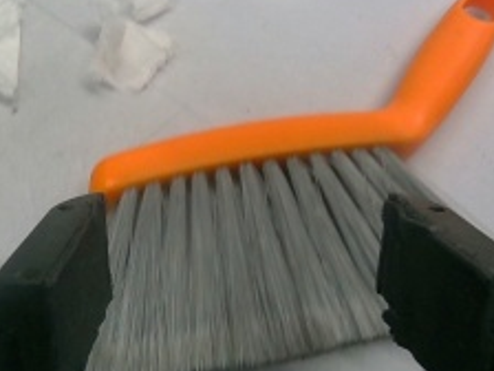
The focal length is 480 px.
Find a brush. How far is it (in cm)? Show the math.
Pixel: (245, 202)
Edges: (262, 121), (363, 338)
Span in the image = sqrt((363 - 262)**2 + (338 - 121)**2) = 239 px
Actual span ~ 7.6 cm
Distance = focal length * actual span / span in the image = 480 * 7.6 / 239 = 15.3 cm
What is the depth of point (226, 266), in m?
0.146
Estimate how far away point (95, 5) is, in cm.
22.2
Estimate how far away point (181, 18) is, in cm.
21.9
